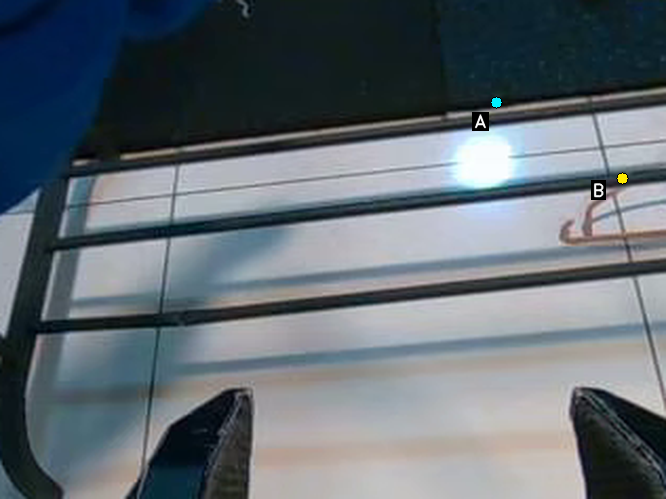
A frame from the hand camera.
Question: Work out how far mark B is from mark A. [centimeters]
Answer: 24.7 cm

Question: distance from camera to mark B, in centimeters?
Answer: 93.6 cm

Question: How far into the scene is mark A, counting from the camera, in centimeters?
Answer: 112.8 cm

